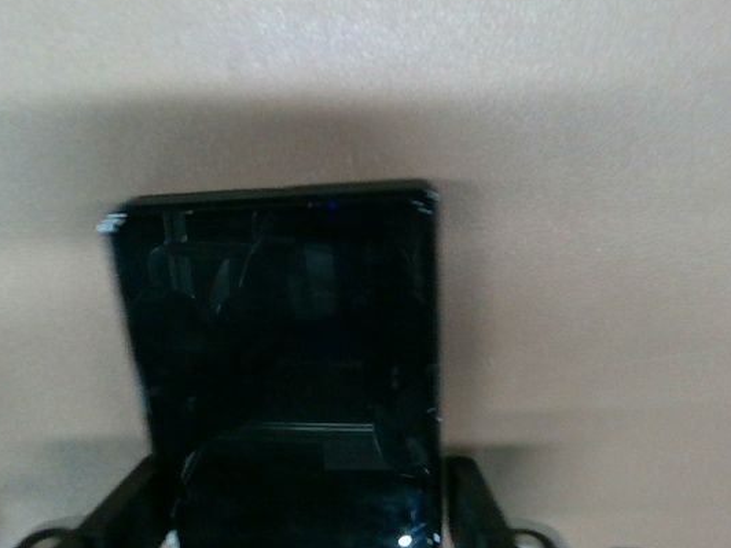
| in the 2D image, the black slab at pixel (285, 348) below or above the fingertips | Above. |
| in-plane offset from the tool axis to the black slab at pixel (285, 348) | 0 centimetres to the left, 5 centimetres up. |
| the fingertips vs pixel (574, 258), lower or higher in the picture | Lower. |
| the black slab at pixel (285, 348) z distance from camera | 12 centimetres. |
